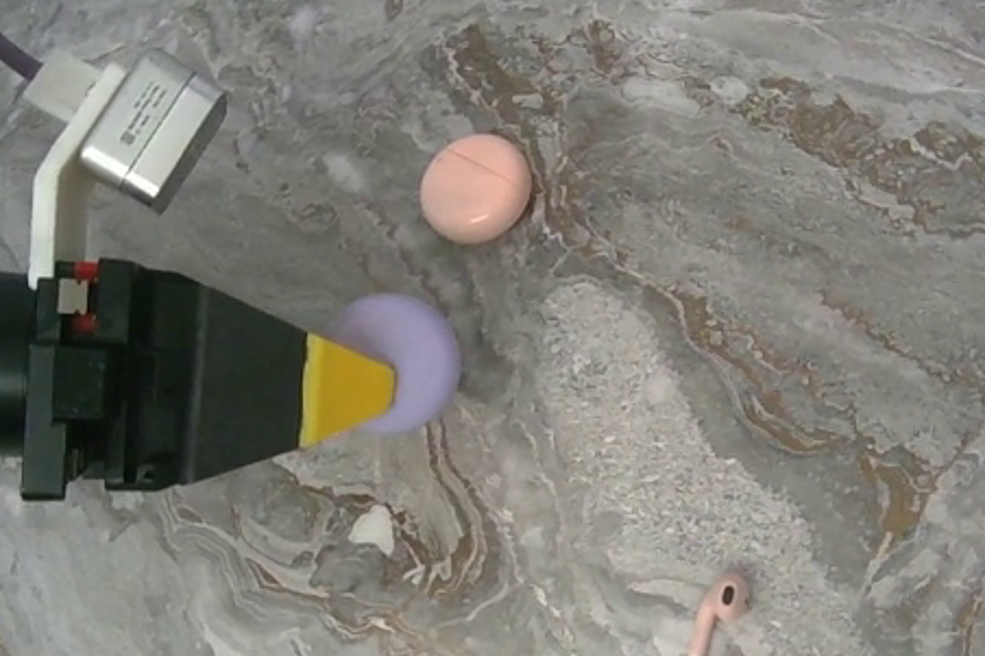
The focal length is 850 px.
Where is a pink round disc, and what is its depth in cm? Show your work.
Position in the image: (476, 186)
Opposite edges: (421, 189), (530, 189)
Size in the image = 530 - 421 = 109 px
Real size: about 4.9 cm
Distance from the camera = focal length * real size / size in the image = 850 * 4.9 / 109 = 38.2 cm
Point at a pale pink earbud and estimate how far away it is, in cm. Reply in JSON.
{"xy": [728, 600], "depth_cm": 28.1}
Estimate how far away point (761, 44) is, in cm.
36.4
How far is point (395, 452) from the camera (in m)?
0.350
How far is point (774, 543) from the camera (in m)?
0.292
